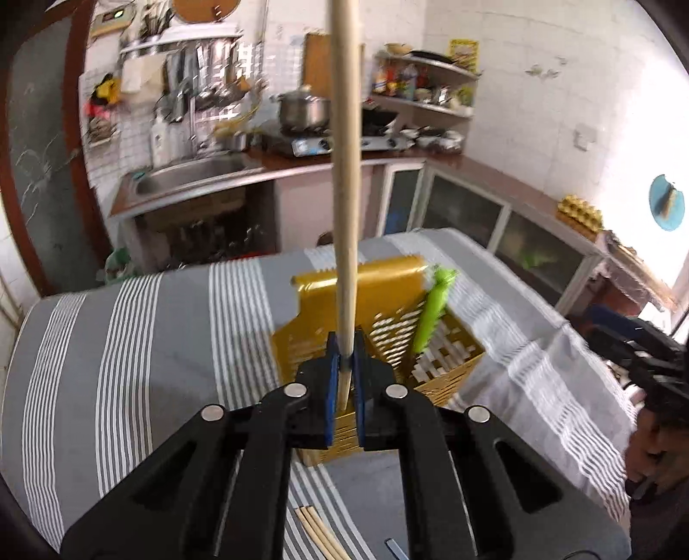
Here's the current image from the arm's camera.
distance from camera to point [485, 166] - 1.540 m
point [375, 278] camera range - 0.199 m
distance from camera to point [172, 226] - 0.820 m
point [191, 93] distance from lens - 0.821 m
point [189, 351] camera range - 0.289 m
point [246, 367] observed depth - 0.290 m
